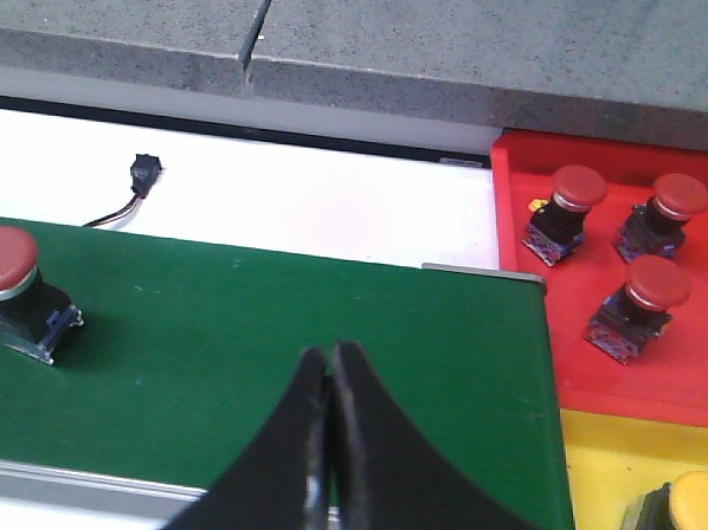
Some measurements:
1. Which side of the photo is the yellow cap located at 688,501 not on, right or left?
Left
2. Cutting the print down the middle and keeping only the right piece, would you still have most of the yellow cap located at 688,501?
Yes
